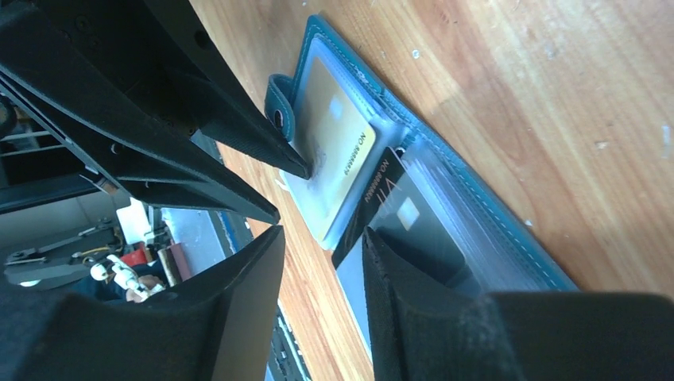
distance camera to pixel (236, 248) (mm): 382
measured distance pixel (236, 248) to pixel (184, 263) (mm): 380
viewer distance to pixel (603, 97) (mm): 82
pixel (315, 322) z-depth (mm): 262
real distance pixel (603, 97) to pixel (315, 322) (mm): 233
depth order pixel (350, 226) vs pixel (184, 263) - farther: pixel (184, 263)
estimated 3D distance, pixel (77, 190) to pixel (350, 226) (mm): 4433
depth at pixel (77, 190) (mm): 3635
